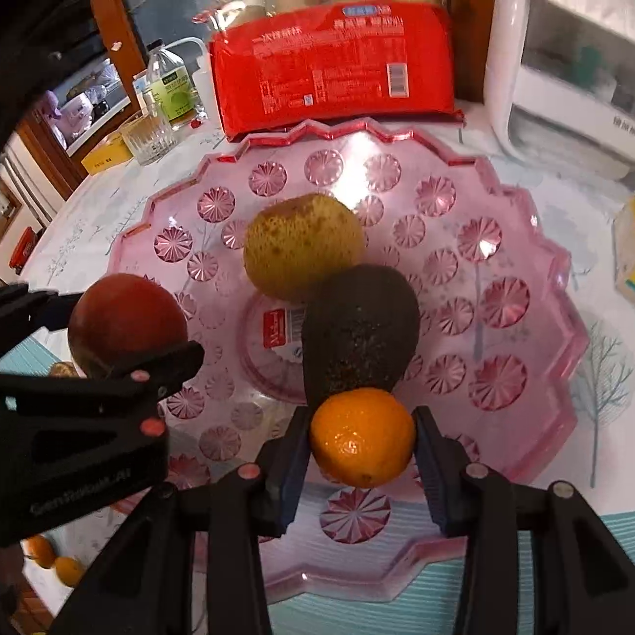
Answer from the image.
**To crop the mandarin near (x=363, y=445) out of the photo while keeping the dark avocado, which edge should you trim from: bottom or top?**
bottom

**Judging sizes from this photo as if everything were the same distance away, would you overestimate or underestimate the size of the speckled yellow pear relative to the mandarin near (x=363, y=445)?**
underestimate

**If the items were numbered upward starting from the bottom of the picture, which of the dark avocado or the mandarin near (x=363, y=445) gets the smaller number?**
the mandarin

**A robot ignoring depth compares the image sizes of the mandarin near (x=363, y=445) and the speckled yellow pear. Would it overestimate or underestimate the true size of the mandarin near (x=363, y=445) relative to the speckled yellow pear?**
overestimate

